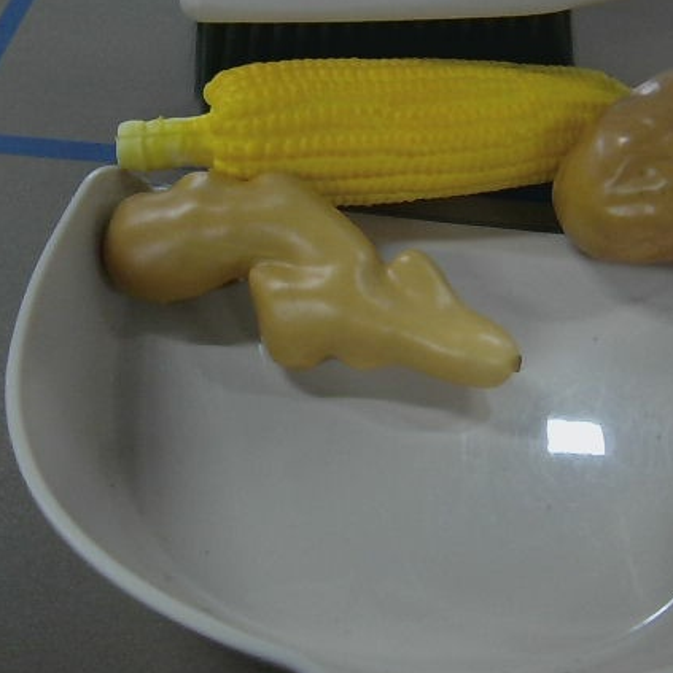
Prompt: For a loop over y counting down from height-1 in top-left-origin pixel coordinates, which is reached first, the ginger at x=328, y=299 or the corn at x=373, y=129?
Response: the ginger

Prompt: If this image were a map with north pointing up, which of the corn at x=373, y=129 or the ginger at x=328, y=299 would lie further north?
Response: the corn

